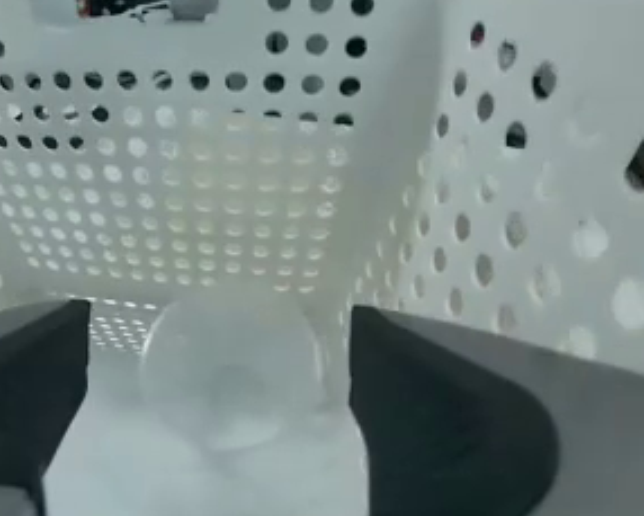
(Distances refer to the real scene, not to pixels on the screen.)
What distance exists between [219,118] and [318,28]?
0.174 ft

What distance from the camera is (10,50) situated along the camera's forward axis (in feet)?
0.266

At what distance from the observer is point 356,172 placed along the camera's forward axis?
153 mm

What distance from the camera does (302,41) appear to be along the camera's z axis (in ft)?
0.347

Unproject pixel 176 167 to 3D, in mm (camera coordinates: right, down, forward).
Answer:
(-63, -38, 138)

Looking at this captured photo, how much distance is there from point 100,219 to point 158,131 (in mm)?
65

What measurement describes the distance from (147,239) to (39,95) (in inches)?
3.64

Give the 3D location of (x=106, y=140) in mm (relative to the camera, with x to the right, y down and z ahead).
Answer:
(-92, -47, 121)

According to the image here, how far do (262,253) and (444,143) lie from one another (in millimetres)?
106

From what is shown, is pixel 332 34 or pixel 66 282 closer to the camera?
pixel 332 34

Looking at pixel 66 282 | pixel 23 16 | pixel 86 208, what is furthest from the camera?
pixel 66 282

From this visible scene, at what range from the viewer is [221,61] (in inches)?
4.20

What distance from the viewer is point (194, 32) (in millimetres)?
97

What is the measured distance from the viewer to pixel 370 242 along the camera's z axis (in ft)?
0.582

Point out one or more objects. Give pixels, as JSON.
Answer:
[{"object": "clear cup", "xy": [233, 372]}]

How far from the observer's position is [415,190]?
0.144m

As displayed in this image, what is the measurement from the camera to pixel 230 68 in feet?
0.358
